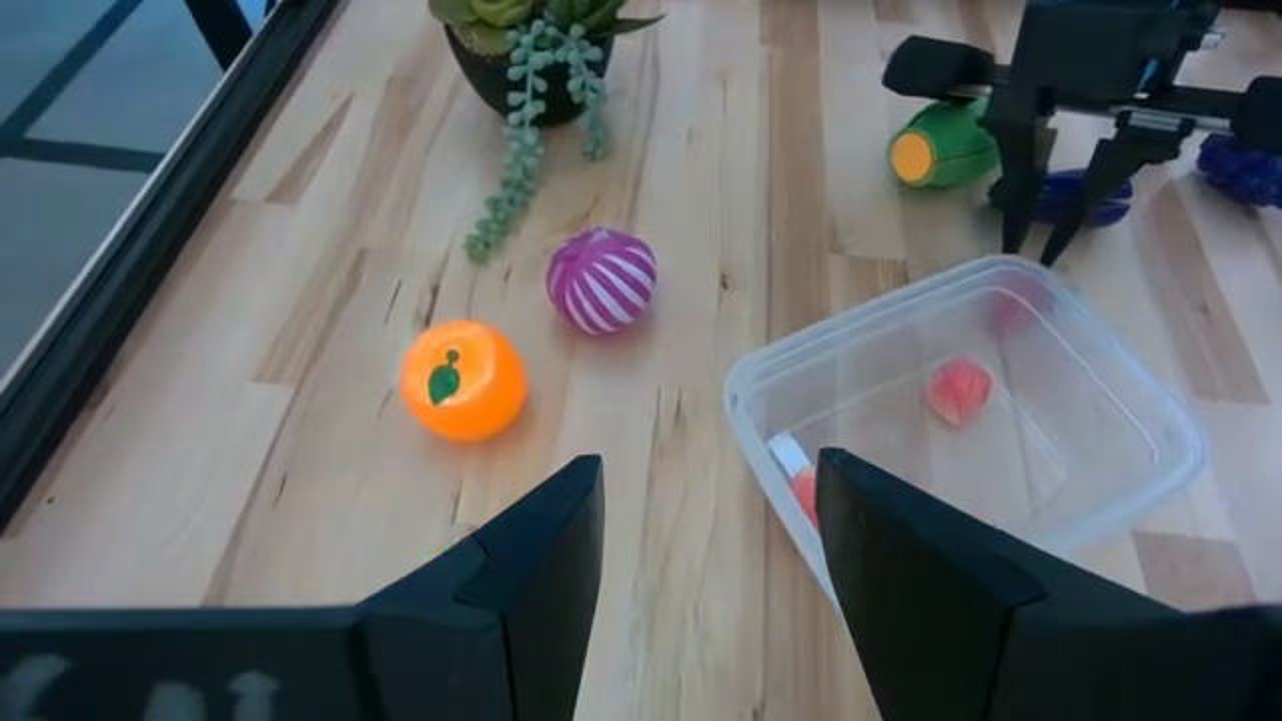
1. After a horizontal mirror of the image, is the small pink-red bumpy toy fruit at pixel (958, 387) found to the left or right of the striped ball at pixel (603, 269)?
left
2. The gripper is over the toy orange at pixel (461, 369) and must go to the small pink-red bumpy toy fruit at pixel (958, 387). Which way across the image should it move, right or left?
right
